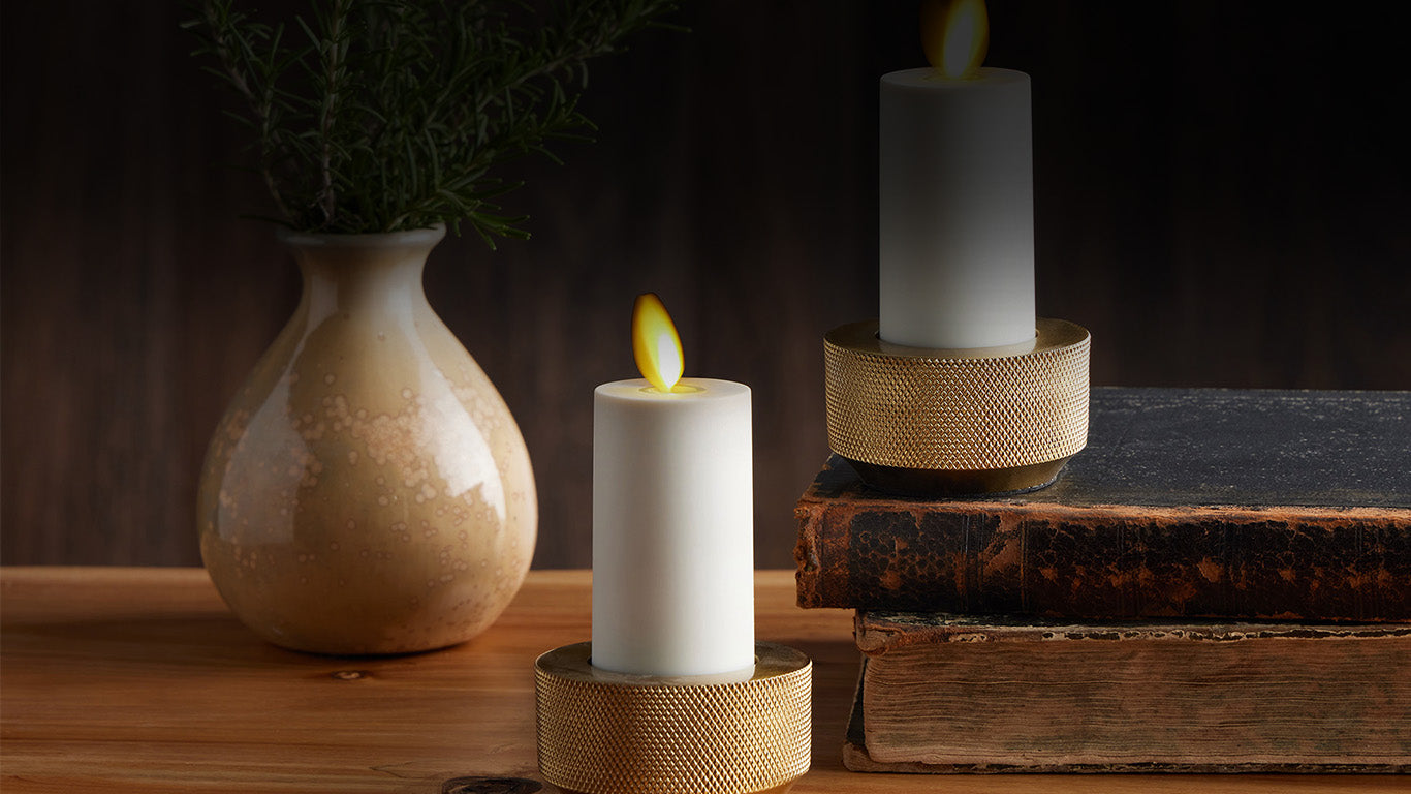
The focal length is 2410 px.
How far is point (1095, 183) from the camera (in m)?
1.10
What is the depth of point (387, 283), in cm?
89.8
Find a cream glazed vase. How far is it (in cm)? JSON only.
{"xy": [367, 469], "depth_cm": 87.8}
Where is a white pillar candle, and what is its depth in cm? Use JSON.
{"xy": [673, 528], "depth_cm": 72.9}
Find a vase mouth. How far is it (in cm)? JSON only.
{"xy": [362, 239], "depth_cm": 88.7}
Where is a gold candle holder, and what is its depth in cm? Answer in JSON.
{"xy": [673, 725], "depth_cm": 72.1}
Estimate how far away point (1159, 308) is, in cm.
111.0
